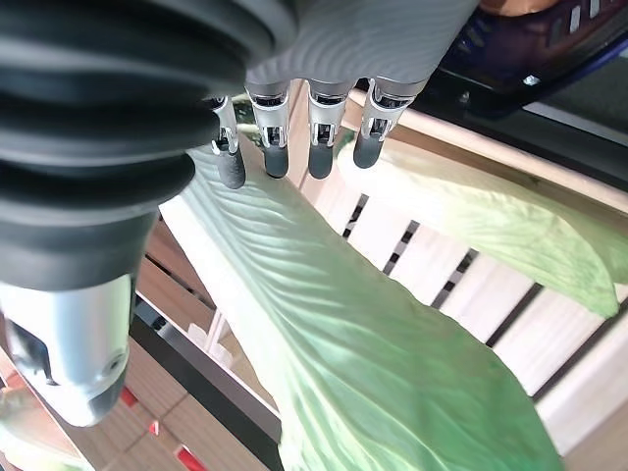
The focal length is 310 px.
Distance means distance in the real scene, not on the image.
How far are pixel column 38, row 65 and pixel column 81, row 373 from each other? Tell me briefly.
approx 59 millimeters
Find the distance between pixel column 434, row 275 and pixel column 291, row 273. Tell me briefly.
About 345 millimeters apart.
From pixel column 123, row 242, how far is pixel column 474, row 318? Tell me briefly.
Estimated: 469 millimeters.
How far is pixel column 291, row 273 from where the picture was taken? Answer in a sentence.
That's 159 millimeters.
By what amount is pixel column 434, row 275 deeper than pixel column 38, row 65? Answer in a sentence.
Depth difference is 401 millimeters.
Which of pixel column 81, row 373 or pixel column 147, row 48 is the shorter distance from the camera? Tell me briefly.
Going with pixel column 147, row 48.
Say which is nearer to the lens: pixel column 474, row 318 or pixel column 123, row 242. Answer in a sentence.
The closer one is pixel column 123, row 242.
